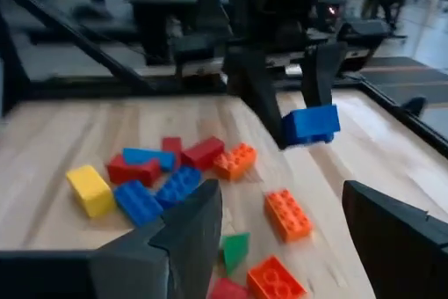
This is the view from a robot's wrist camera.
Operator: If image x increased to the left instead, would the x of the orange brick seen at [291, 222] minus the x of the blue brick seen at [138, 205] be negative or positive?
Robot: negative
Operator: If objects are stored in an array ordered by image column, with index 0 at the left, which gets the last index: the orange brick seen at [291, 222] or the red block seen at [198, 156]?
Robot: the orange brick
Operator: If the items were numbered upward starting from the bottom of the picture, which of the red block seen at [198, 156] or the blue brick seen at [138, 205] gets the smaller number?
Robot: the blue brick
